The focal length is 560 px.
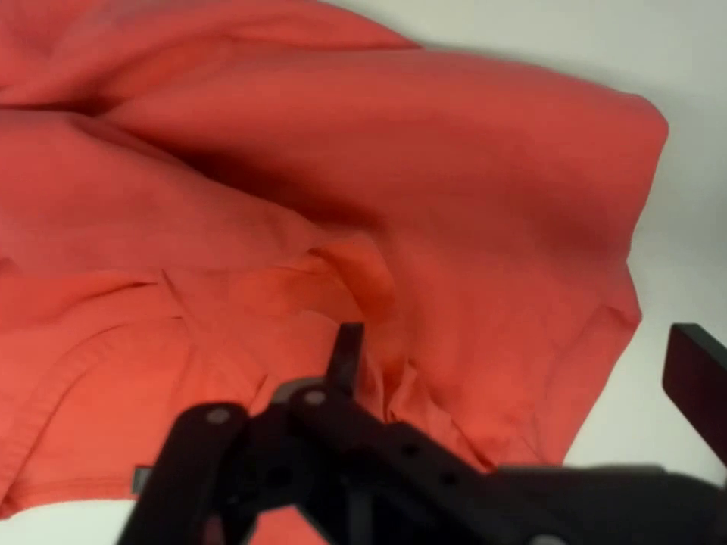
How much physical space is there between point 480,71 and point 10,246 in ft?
0.613

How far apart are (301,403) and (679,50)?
23.8 cm

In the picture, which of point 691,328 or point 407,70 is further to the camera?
point 407,70

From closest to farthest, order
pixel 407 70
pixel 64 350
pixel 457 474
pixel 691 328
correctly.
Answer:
pixel 457 474 → pixel 691 328 → pixel 407 70 → pixel 64 350

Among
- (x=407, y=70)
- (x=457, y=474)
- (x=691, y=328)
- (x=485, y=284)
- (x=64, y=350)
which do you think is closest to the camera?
(x=457, y=474)

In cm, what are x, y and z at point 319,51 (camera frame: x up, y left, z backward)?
(8.5, 1.7, -21.7)

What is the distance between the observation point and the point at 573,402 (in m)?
0.261

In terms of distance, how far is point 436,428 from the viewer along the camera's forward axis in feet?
0.845

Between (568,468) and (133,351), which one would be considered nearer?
(568,468)

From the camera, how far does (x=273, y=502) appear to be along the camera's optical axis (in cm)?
11.7

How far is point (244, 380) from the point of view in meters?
0.271

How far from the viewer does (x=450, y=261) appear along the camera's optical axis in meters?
0.247

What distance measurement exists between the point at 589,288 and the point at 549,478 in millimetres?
167

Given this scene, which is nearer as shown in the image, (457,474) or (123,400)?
(457,474)

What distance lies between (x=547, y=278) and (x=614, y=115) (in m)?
0.074

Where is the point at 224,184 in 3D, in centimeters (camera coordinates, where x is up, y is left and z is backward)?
(3.6, 5.7, -23.3)

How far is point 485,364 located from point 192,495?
0.611 feet

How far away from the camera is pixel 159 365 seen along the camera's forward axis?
27.6 centimetres

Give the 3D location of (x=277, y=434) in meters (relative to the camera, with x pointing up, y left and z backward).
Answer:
(-0.033, 0.017, -0.114)

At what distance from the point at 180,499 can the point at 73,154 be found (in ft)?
0.470

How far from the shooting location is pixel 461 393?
10.17 inches

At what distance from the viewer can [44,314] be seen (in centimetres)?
27.1

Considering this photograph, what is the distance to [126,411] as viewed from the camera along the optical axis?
281 millimetres
